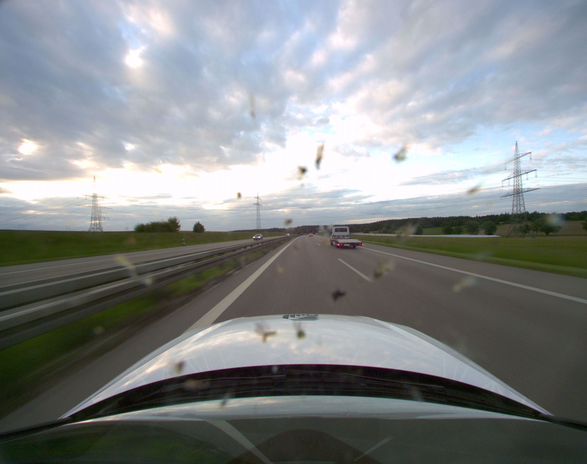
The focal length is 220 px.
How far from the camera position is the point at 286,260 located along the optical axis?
12.1m

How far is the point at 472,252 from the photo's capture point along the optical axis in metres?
14.6

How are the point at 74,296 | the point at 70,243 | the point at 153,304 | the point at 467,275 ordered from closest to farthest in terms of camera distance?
1. the point at 74,296
2. the point at 153,304
3. the point at 467,275
4. the point at 70,243

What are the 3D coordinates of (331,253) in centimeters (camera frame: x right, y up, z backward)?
(249, -163, -1620)

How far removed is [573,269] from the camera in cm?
768

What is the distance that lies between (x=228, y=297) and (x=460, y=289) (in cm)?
586

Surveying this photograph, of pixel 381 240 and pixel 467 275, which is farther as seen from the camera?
pixel 381 240

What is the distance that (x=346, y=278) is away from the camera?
7.19 metres

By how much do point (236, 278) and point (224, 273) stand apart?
1.11m

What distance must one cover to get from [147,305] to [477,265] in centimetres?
1220

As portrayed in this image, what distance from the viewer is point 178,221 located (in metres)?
54.0

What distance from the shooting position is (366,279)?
272 inches

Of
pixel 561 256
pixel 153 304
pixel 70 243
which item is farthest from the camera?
pixel 70 243

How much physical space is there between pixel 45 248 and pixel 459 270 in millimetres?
30096

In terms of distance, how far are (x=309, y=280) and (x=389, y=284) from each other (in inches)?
94.1

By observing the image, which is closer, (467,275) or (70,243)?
(467,275)

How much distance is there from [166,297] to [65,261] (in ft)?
57.4

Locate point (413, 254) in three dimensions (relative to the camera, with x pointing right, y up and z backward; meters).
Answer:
(7.80, -1.56, -14.79)

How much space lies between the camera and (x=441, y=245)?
59.5 ft

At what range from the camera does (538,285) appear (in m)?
6.09

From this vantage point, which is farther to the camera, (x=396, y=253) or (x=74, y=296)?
(x=396, y=253)

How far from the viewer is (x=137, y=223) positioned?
4183 centimetres

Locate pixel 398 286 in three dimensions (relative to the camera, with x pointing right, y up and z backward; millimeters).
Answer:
(2796, -1518, -6079)
